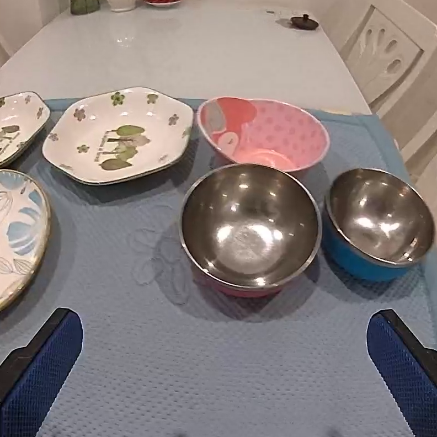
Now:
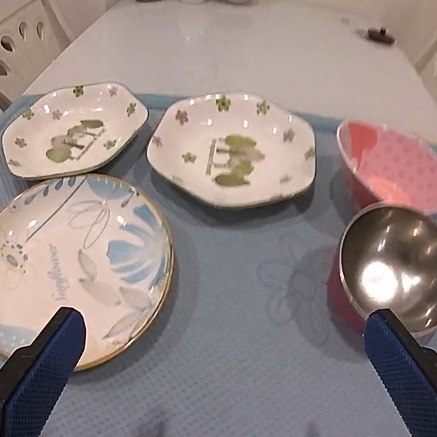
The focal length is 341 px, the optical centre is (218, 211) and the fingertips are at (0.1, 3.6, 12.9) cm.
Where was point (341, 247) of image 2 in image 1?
[184, 209]
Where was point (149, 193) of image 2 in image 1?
[45, 181]
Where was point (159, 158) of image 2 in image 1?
[52, 150]
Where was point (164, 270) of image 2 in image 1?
[42, 240]
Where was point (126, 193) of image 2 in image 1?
[23, 182]
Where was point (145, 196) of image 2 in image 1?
[37, 183]
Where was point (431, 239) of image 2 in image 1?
[288, 195]
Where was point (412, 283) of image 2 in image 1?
[274, 241]
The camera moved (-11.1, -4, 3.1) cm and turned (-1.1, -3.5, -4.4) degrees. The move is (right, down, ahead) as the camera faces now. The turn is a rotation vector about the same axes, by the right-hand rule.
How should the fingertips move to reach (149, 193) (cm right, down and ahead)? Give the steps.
In image 1: (45, 181)
Lens distortion: too large to triangulate
Depth ≈ 35.8 cm
Right of the camera ≈ -7.4 cm
Down from the camera ≈ -1.9 cm
Offset = (right, down, depth) - fingertips = (-7.4, -1.9, 35.8) - (0.1, 3.6, 12.9) = (-7.5, -5.5, 22.9) cm
Between the fingers? no
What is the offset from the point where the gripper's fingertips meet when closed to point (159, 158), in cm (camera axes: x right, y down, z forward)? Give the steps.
In image 1: (52, 150)
Lens distortion: too large to triangulate
Depth ≈ 36.2 cm
Right of the camera ≈ -6.4 cm
Down from the camera ≈ -5.8 cm
Offset = (right, down, depth) - fingertips = (-6.4, -5.8, 36.2) - (0.1, 3.6, 12.9) = (-6.5, -9.4, 23.3) cm
Between the fingers? no
